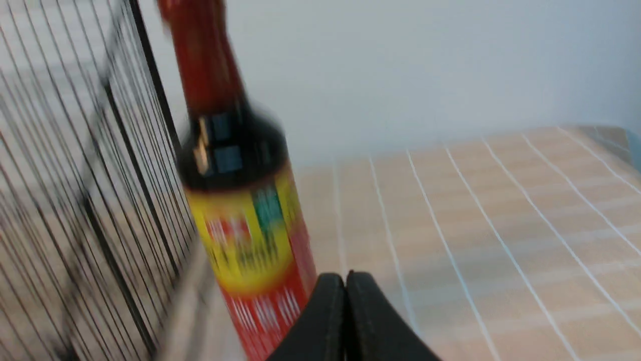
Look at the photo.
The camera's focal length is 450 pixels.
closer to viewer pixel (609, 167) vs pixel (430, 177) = pixel (609, 167)
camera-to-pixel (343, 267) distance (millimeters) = 477
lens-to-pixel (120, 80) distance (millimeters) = 560
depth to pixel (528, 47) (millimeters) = 550
